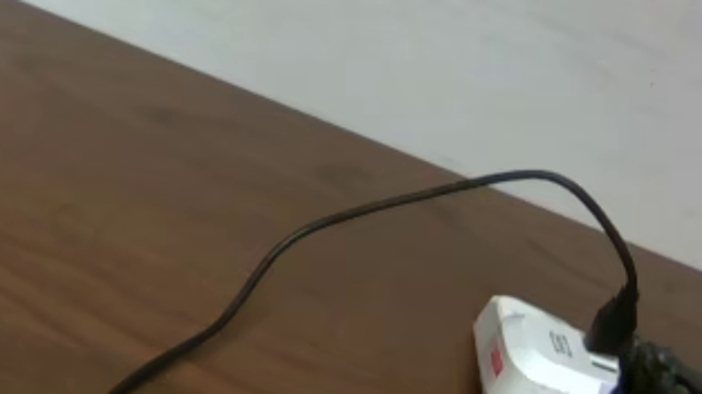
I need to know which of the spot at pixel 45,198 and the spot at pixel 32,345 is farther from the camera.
spot at pixel 45,198
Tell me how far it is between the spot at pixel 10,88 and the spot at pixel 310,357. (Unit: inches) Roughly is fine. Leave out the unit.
11
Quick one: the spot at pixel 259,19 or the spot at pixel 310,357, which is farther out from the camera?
spot at pixel 259,19
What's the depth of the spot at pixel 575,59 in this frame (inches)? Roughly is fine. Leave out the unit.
24
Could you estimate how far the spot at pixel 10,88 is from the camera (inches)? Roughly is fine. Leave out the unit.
18
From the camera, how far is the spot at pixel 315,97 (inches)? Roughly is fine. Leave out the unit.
25
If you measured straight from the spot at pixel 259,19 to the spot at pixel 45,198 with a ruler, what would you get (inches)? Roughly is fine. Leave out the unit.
11
